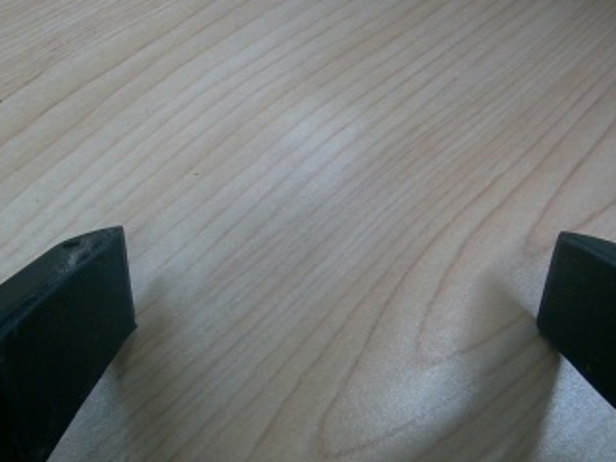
camera range to the spot at 135,443 (m) ... 0.08
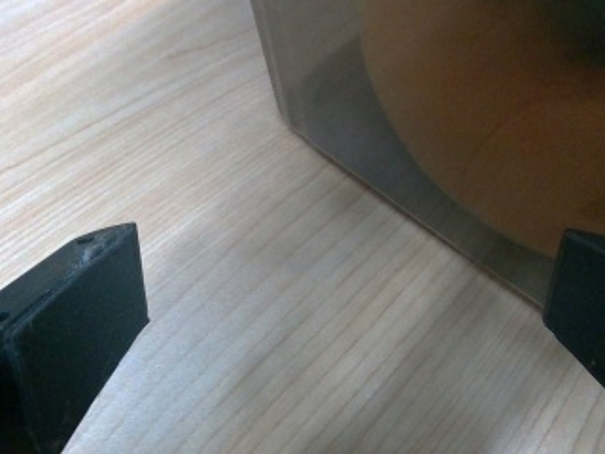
camera range to the spot at 169,305 (m) ... 0.14
